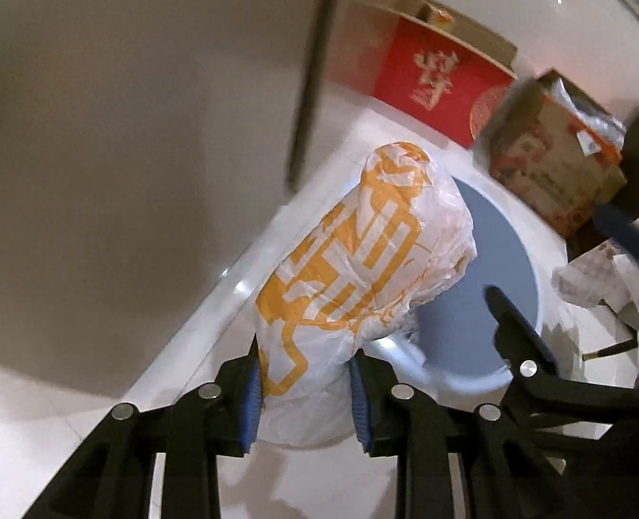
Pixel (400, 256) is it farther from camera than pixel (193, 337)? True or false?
False

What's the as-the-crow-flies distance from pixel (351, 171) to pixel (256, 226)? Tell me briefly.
27.9 centimeters

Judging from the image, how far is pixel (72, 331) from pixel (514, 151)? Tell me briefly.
Straight line: 100.7 centimeters.

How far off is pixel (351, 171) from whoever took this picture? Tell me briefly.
About 64.3 centimeters.

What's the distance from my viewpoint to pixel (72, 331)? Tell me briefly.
Close to 18.8 centimeters.

